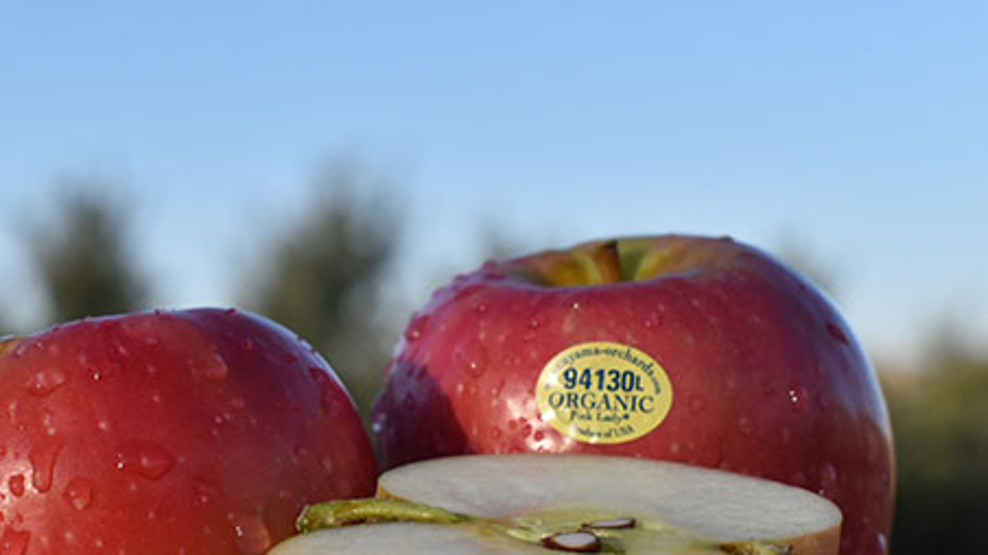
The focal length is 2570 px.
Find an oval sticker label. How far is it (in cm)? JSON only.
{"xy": [604, 392], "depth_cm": 40.1}
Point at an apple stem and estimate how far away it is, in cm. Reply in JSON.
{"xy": [372, 514], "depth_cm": 35.6}
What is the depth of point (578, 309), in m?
0.409
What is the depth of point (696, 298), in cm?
41.0
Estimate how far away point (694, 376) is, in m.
0.403
